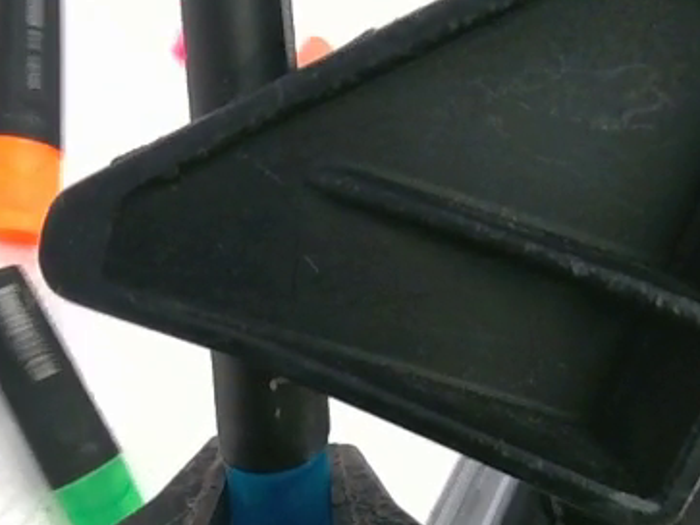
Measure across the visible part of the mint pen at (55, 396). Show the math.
True size ≈ 2.4 cm
Edge pixels: (13, 419), (81, 383)
Apparent size = √((81 - 13)² + (419 - 383)²) = 77 px
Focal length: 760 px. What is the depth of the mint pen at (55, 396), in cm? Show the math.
Distance = focal length × true size / apparent size = 760 × 2.4 / 77 = 23.7 cm
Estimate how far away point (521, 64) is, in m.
0.08
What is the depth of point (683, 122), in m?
0.08
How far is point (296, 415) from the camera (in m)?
0.10
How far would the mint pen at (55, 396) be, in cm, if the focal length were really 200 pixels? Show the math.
Distance = focal length × true size / apparent size = 200 × 2.4 / 77 = 6.2 cm
